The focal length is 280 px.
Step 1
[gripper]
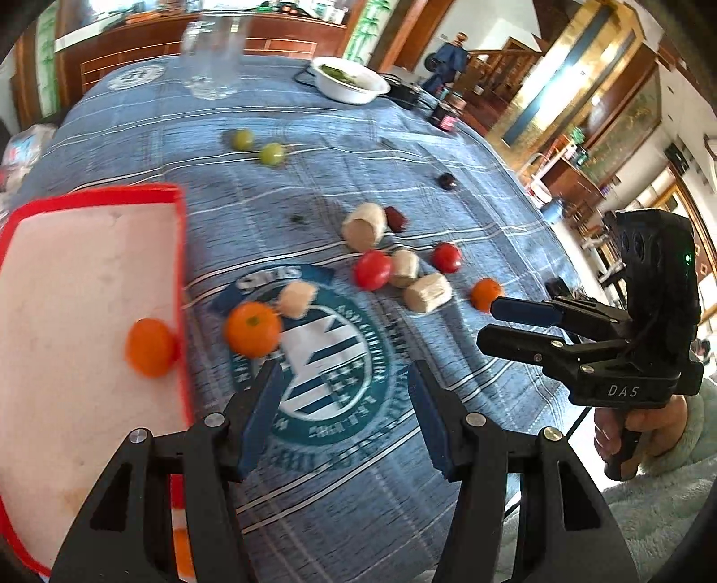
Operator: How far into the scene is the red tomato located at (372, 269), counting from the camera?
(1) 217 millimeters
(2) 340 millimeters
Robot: (1)
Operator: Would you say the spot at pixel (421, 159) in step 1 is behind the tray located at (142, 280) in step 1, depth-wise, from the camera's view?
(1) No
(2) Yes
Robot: (2)
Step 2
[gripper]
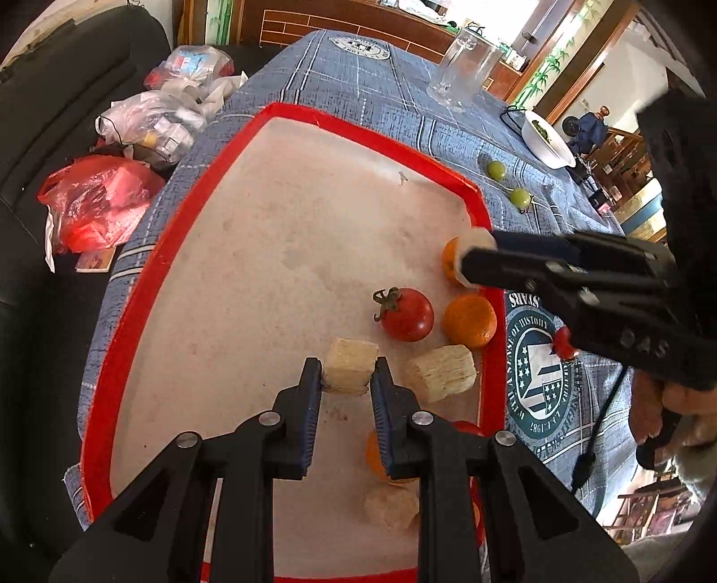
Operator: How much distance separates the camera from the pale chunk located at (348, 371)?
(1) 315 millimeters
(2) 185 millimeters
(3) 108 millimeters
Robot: (3)
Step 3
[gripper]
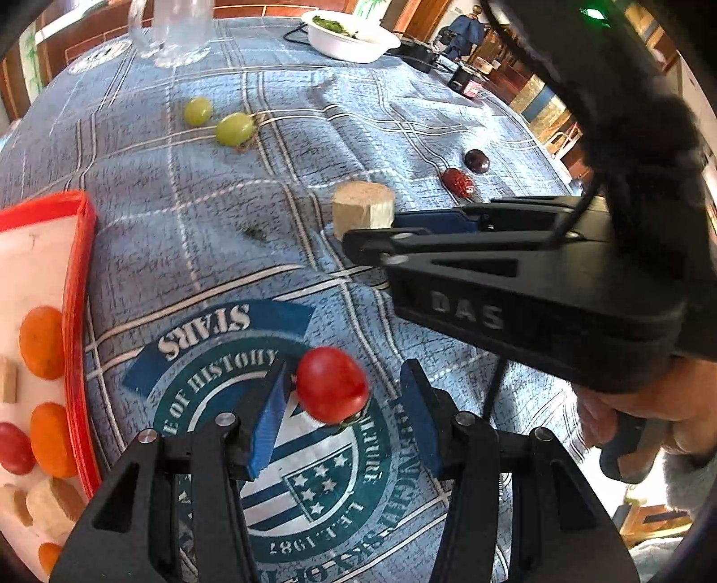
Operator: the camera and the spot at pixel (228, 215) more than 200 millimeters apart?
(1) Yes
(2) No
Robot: (2)
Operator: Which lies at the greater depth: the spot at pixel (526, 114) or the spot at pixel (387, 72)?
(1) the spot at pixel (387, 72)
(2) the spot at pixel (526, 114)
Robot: (2)
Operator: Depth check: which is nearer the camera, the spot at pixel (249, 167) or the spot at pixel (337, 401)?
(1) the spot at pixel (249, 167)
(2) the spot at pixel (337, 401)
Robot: (2)
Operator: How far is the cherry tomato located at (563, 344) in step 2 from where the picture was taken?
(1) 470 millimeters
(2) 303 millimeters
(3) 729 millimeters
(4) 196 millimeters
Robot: (4)
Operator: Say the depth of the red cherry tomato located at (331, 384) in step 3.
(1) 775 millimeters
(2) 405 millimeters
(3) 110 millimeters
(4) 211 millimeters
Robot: (3)
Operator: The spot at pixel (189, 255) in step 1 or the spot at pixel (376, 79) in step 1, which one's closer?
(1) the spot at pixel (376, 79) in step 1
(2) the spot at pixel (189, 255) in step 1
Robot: (2)
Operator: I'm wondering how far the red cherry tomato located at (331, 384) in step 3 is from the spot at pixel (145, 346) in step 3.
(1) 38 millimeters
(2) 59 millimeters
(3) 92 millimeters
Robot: (3)
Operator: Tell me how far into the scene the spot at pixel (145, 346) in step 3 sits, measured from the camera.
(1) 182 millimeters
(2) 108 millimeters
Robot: (2)
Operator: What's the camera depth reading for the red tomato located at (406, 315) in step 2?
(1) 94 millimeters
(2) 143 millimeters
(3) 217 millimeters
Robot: (2)
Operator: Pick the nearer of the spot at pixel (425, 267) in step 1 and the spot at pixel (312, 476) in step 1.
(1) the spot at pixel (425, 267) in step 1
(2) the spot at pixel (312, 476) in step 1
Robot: (2)
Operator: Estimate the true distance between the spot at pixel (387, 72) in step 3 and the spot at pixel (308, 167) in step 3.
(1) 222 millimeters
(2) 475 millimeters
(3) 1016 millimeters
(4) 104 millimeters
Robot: (1)
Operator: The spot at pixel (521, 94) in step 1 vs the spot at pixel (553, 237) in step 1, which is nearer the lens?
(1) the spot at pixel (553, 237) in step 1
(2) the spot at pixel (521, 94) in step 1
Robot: (1)
